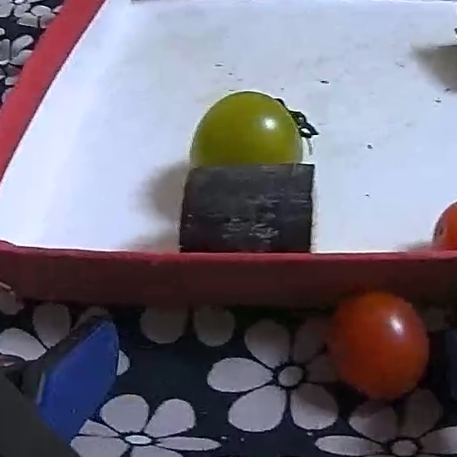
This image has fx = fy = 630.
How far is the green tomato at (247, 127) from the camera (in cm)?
19.1
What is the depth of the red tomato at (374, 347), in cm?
15.6
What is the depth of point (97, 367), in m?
0.12
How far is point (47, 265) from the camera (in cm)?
14.8
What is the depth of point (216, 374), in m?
0.16
